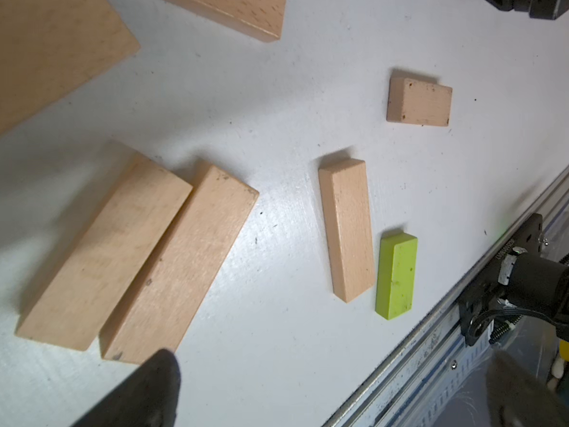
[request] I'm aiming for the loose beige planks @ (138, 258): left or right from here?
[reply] Pretty sure it's left.
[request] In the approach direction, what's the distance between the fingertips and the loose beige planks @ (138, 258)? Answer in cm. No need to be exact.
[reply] 4 cm more.
